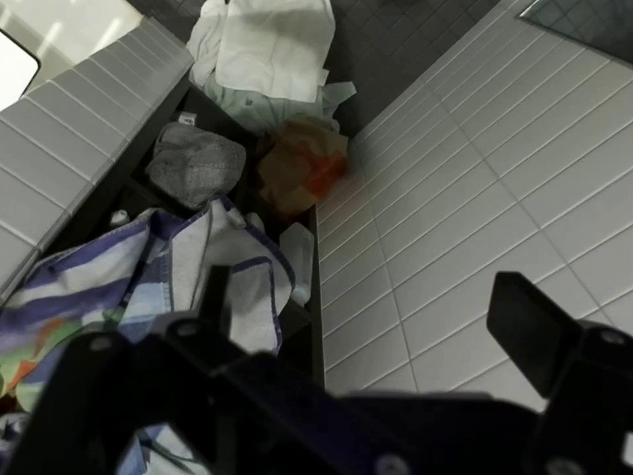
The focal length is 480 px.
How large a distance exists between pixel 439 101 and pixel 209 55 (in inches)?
23.87

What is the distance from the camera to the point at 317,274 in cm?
108.1

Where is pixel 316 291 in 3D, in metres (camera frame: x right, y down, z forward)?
(-0.002, 0.114, 1.023)

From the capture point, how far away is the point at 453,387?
62.8 cm

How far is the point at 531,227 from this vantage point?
0.70 metres

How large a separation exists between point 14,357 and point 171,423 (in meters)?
0.40

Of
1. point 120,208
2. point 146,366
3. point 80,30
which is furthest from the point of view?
point 80,30

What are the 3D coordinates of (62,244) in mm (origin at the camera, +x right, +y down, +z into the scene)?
(-300, 8, 550)

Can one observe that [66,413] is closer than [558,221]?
Yes

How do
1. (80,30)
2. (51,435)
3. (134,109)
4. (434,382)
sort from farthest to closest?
1. (80,30)
2. (134,109)
3. (434,382)
4. (51,435)

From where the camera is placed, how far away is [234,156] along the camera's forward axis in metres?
1.01

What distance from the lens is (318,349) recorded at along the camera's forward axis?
0.90 meters

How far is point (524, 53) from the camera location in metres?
1.03

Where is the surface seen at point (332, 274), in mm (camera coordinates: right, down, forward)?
(34, 81, 1077)

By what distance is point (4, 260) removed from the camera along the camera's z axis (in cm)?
44.0

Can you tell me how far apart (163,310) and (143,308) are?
0.86 inches

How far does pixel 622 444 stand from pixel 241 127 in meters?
1.33

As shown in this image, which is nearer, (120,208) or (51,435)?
(51,435)

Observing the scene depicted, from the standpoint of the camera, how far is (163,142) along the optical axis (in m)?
0.97

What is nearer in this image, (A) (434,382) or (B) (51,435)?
(B) (51,435)

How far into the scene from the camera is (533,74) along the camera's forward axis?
0.95 meters

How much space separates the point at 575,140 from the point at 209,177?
0.63 metres

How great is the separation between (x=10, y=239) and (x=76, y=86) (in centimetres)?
39.5
